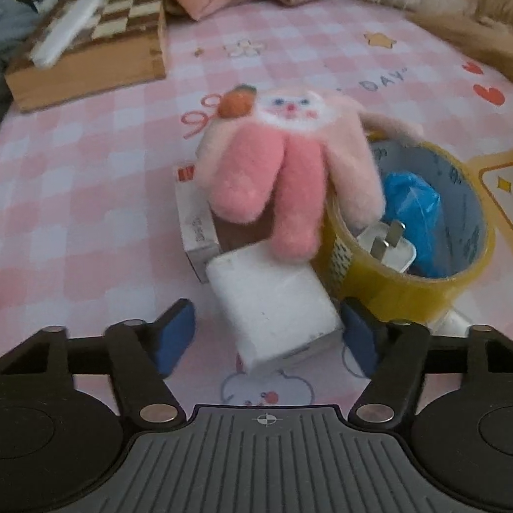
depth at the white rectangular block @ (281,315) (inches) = 6
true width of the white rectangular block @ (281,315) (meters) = 0.04
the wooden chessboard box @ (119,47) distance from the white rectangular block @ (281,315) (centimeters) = 25
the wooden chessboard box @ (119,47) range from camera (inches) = 10
